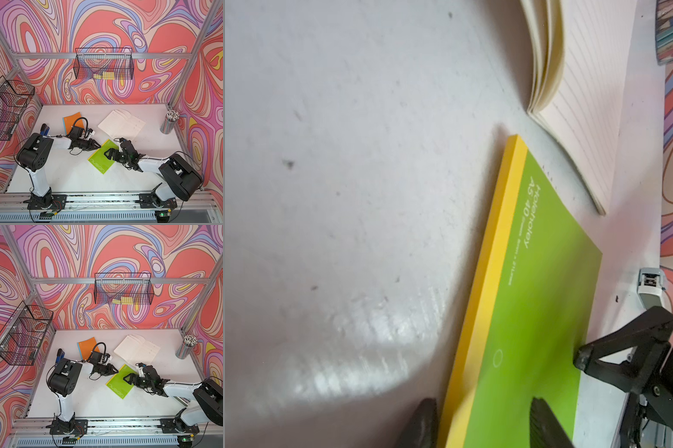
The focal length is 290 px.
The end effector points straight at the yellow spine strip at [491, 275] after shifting 0.004 m to the right and 0.032 m up.
